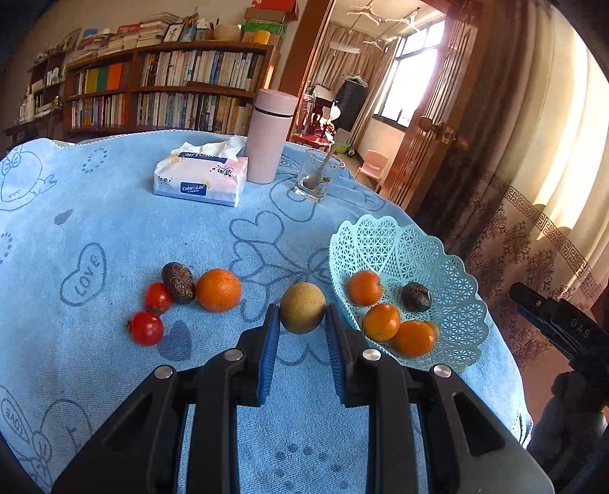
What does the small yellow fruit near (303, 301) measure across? 0.02 m
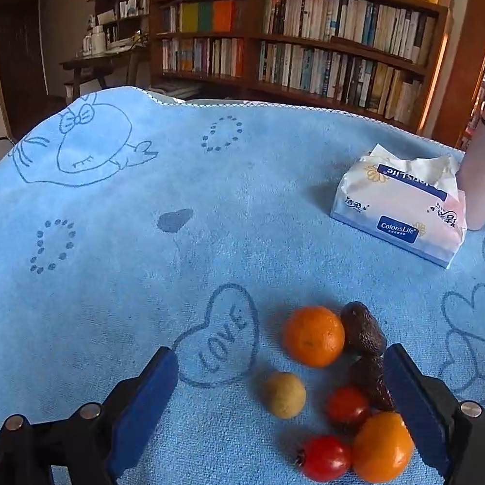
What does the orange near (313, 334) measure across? 0.04 m
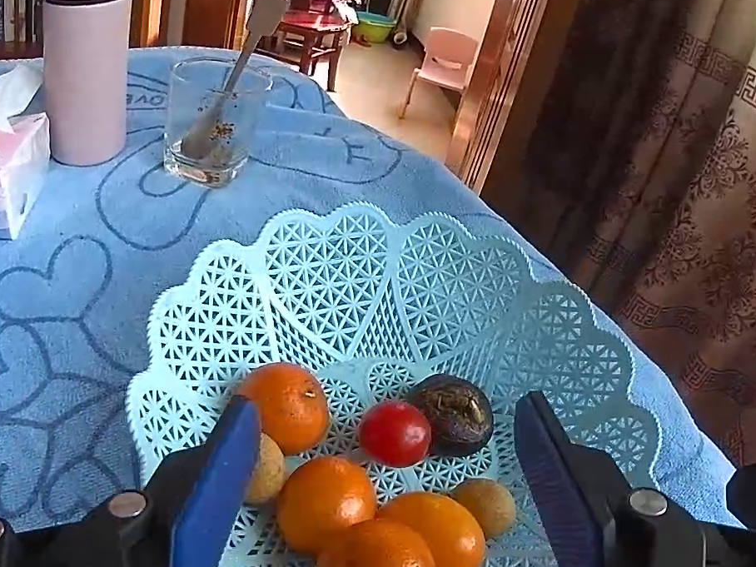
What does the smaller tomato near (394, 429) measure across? 0.03 m
